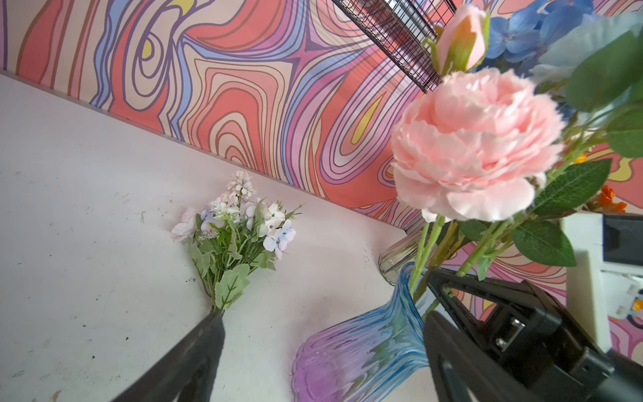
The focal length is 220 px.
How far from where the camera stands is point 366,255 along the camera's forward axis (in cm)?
61.9

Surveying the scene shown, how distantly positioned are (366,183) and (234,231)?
525 mm

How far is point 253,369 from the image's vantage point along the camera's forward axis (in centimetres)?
29.0

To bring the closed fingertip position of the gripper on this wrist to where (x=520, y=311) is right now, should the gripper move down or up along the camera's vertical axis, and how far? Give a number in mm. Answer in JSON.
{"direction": "down", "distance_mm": 32}

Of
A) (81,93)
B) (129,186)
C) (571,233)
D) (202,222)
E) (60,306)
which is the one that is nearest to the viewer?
(571,233)

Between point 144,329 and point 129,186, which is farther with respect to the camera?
point 129,186

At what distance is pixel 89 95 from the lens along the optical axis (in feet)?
1.425

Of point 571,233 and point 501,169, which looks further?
point 571,233

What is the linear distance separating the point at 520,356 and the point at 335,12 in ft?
1.824

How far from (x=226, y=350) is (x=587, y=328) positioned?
1.145ft

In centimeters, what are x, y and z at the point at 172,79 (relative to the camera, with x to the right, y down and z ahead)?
(-30.5, -22.2, 45.2)

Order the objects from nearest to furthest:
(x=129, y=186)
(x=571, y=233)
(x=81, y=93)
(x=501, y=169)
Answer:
1. (x=501, y=169)
2. (x=571, y=233)
3. (x=129, y=186)
4. (x=81, y=93)

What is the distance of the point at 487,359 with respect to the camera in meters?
0.066

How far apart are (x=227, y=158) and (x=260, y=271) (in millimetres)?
312

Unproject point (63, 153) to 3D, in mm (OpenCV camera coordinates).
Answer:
(-386, -61, 333)

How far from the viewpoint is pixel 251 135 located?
1.830ft

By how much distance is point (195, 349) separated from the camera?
8.0cm

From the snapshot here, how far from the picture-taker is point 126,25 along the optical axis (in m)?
0.390

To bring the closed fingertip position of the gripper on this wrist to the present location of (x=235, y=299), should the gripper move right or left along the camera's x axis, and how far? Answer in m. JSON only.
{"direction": "left", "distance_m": 0.118}

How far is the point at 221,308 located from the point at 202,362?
0.234m

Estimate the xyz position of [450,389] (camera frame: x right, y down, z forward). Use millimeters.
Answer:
(44, 62, 77)

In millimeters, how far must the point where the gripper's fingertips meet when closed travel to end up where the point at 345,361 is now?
213

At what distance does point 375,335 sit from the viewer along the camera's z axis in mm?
241

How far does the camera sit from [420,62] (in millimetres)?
546

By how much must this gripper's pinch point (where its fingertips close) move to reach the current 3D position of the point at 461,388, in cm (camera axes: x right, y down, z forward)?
(4.7, 0.9, -1.8)

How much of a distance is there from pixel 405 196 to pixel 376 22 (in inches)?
19.61

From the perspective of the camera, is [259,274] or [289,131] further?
[289,131]
